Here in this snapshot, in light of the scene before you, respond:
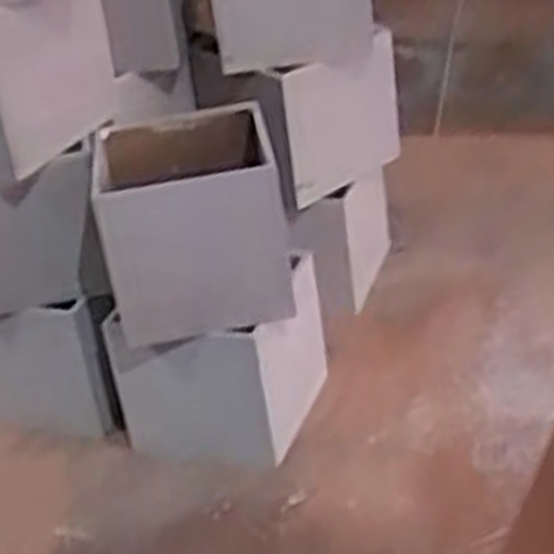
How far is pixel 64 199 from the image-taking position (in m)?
0.73

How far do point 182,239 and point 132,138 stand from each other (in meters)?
0.10

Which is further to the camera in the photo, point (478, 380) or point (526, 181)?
point (526, 181)

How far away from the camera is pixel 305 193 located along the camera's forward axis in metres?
0.84

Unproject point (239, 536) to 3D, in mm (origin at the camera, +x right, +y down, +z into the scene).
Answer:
(-23, 162, 710)

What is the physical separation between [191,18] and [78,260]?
0.677 feet

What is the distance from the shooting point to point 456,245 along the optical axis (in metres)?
0.98

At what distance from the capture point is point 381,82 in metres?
0.84

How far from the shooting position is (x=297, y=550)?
694 mm

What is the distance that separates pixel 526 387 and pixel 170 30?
362 millimetres

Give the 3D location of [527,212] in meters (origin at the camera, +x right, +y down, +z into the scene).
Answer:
(0.225, -0.058, 1.011)

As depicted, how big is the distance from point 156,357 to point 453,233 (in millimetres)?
343

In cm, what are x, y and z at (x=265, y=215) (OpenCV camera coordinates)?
(-0.7, -3.7, 68.5)

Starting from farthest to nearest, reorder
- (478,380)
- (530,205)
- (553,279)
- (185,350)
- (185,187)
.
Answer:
1. (530,205)
2. (553,279)
3. (478,380)
4. (185,350)
5. (185,187)

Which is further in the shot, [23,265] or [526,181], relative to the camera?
[526,181]

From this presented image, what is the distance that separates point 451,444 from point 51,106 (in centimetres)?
35.3

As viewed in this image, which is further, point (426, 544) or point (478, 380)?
point (478, 380)

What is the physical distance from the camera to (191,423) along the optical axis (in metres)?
0.81

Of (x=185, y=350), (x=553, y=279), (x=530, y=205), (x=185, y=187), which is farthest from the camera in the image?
(x=530, y=205)

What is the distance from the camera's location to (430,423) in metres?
0.79

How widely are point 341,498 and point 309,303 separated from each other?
13.9cm

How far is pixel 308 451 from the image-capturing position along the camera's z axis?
774 mm

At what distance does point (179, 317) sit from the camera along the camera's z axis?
27.93 inches
